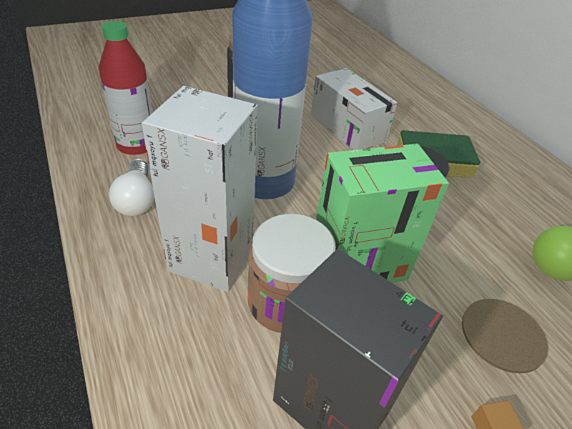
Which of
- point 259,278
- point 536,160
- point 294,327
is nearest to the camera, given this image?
point 294,327

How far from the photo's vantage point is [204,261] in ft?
1.586

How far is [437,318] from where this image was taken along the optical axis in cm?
30.5

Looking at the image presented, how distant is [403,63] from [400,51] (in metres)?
0.064

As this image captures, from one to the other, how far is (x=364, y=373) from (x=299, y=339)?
0.180 ft

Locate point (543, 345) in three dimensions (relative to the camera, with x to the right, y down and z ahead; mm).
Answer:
(274, 140, 482)

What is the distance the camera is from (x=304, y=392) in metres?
0.367

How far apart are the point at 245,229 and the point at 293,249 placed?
9.1cm

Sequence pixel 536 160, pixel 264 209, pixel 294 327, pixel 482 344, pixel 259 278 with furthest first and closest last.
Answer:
1. pixel 536 160
2. pixel 264 209
3. pixel 482 344
4. pixel 259 278
5. pixel 294 327

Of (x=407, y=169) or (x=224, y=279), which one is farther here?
(x=224, y=279)

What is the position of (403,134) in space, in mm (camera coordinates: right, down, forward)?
(184, -126, 709)

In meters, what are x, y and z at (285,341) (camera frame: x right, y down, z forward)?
(0.000, 0.096, 0.342)

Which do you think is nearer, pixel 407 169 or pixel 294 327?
pixel 294 327

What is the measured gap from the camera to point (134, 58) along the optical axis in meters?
0.590

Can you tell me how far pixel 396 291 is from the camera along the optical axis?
0.319 m

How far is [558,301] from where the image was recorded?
1.745 feet

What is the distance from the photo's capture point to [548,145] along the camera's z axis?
0.766 metres

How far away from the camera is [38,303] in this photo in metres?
1.453

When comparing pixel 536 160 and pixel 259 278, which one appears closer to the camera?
pixel 259 278

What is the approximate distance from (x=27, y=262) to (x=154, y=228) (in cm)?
124.7

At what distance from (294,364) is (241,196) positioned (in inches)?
6.86

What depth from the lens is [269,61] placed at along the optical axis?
484 millimetres

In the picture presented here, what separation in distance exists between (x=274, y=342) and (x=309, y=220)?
5.19 inches
